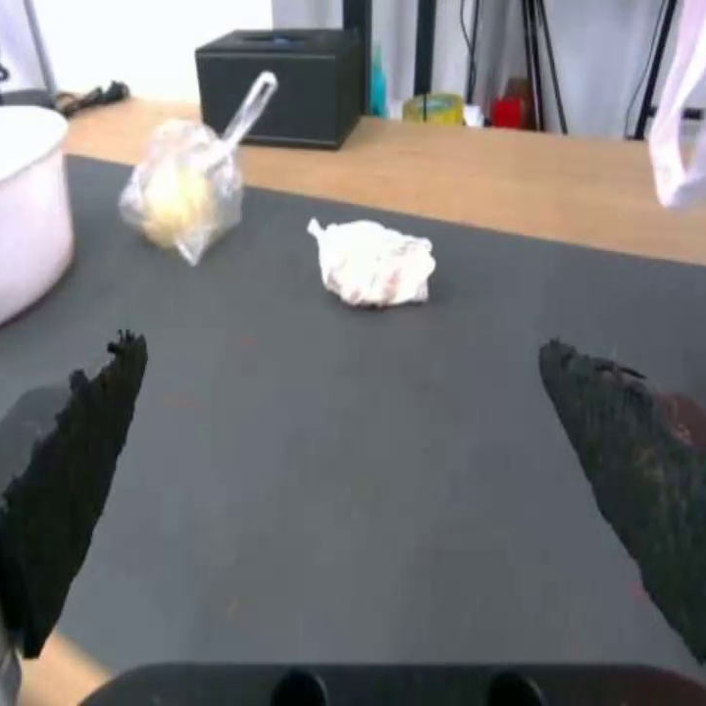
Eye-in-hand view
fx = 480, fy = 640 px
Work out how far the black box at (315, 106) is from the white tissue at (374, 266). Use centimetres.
33.3 centimetres
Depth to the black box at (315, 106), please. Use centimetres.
63.1 centimetres
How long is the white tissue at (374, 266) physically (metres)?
0.089 metres
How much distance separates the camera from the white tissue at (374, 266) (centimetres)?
36.5 centimetres
